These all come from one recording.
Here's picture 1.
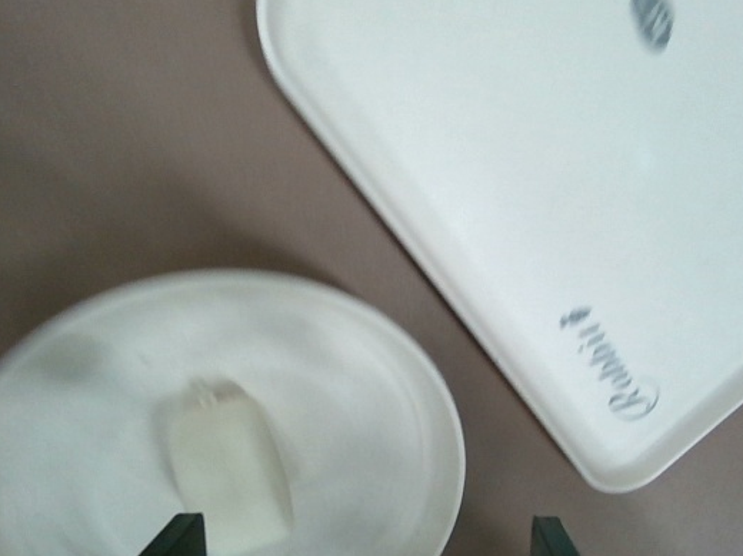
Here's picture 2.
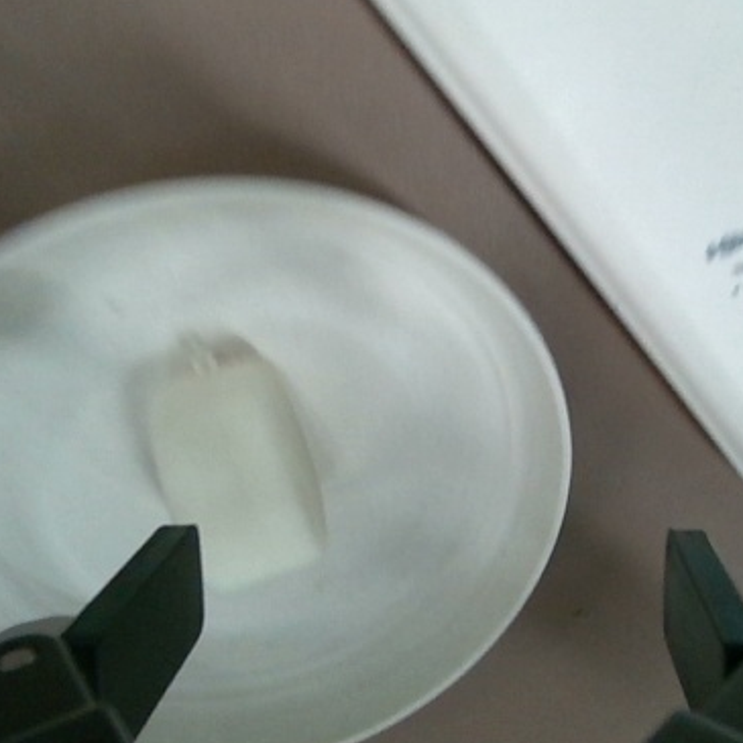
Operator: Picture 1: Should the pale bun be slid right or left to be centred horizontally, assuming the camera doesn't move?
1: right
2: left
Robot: 1
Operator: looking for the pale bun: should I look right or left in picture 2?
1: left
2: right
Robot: 1
